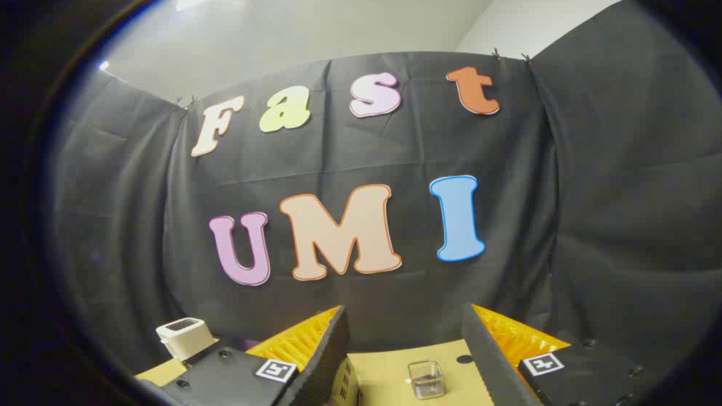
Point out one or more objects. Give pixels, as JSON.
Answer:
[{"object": "toaster oven", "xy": [339, 396]}, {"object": "small clear glass container", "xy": [425, 379]}]

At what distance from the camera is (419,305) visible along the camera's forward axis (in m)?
0.682

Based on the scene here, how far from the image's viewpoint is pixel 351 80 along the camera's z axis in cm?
86.0

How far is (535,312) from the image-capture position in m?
0.648

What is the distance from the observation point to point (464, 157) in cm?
73.9

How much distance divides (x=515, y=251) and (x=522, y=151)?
1.402ft

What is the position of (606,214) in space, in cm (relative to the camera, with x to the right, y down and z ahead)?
(74.4, 2.9, 43.2)

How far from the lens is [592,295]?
433 millimetres

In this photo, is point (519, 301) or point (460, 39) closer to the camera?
point (519, 301)

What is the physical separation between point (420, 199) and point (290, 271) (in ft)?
1.676

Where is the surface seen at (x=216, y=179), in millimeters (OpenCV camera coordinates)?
(-613, -118, 862)

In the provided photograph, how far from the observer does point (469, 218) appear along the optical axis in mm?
703

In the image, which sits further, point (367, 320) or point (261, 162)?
point (261, 162)

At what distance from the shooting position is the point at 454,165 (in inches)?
29.11

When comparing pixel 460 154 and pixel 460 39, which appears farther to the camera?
pixel 460 39

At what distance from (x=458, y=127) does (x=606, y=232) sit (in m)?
0.667

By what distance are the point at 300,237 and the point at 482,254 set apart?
59.9 cm

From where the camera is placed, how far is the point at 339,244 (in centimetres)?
73.5
